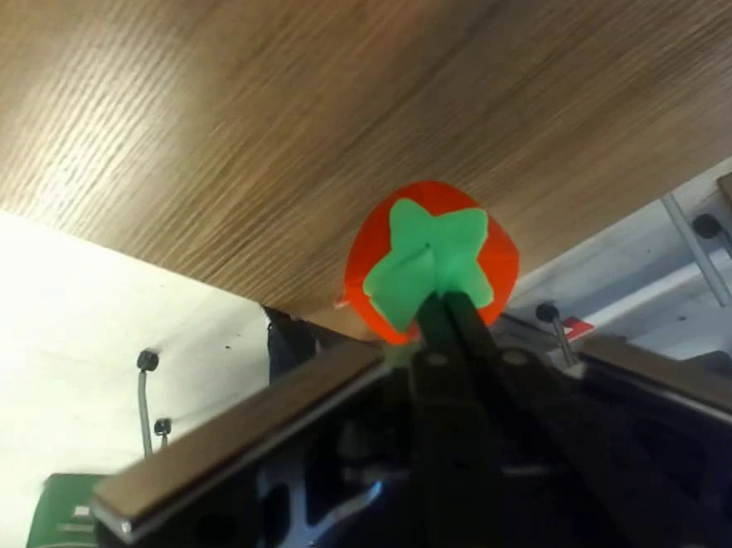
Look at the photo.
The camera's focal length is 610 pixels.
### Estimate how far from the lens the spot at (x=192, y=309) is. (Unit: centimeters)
147.3 centimeters

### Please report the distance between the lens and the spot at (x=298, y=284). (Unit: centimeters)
31.4 centimeters

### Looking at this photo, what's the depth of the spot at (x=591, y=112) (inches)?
9.5 inches

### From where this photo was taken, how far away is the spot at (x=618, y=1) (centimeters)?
20.6 centimeters

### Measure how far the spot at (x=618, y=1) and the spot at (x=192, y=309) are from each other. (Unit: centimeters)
137.6 centimeters

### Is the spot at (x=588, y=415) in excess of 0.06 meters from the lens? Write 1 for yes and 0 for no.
1

